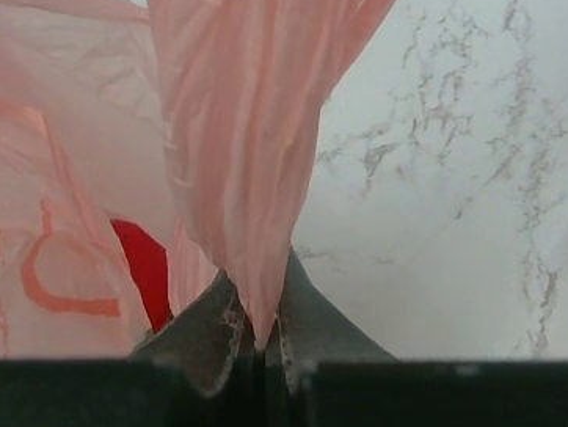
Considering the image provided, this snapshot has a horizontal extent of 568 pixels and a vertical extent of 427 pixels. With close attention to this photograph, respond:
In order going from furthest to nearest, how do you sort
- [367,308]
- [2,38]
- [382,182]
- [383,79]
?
[383,79] > [382,182] > [367,308] > [2,38]

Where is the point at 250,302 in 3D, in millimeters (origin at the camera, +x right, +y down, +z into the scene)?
(-5, 14, 101)

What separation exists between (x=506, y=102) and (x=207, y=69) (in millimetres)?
437

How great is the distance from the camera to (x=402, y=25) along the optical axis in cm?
51.1

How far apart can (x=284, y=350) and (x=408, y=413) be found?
51mm

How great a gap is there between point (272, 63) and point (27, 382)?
0.063 meters

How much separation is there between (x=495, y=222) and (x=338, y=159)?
120 mm

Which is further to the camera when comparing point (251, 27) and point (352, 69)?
point (352, 69)

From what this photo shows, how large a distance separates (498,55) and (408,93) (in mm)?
86

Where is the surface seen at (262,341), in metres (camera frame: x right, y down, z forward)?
(-0.003, 0.018, 0.089)

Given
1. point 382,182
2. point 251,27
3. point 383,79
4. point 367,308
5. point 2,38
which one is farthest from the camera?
point 383,79

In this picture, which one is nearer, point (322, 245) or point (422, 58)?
point (322, 245)

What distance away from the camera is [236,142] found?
0.092 meters

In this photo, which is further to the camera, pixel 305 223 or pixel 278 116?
pixel 305 223

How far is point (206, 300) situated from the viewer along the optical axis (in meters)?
0.105

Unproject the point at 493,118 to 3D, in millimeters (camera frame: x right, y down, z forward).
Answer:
(162, -73, 472)

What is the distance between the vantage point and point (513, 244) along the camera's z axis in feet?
1.404

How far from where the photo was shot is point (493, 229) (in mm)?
432

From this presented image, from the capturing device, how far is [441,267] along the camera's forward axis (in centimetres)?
42.1

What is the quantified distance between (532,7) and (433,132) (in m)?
0.163

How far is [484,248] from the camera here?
1.399 ft

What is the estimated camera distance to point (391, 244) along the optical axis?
1.406ft

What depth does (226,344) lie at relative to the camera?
8.6 centimetres
